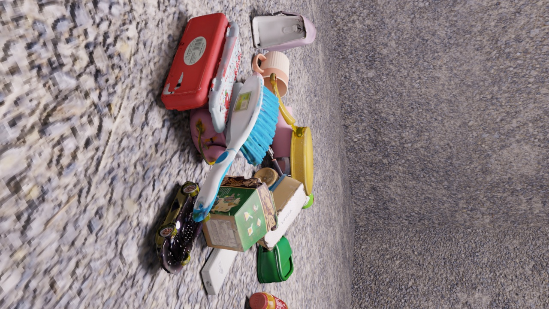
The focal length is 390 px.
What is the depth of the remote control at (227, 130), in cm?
70.5
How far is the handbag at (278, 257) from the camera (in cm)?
100.8
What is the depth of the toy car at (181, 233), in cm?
58.7
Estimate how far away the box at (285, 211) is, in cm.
93.6
